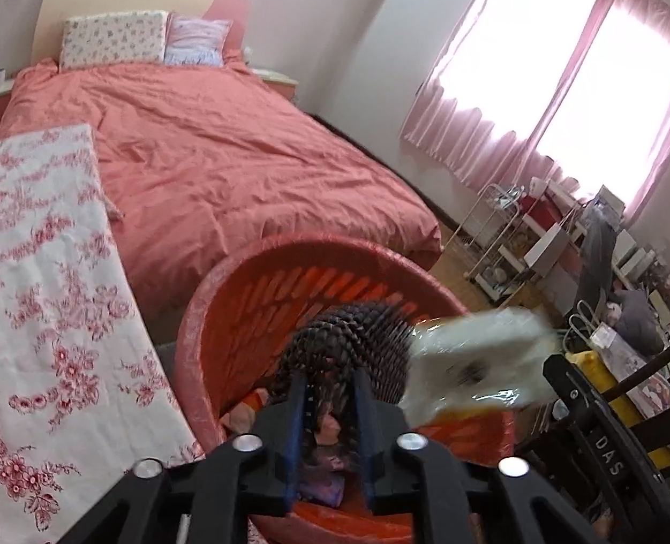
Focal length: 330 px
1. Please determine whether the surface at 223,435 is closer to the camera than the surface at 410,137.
Yes
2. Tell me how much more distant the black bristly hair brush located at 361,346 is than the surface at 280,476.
6 centimeters
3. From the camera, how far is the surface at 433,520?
5 centimeters
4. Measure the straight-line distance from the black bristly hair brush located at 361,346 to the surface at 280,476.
6 centimeters
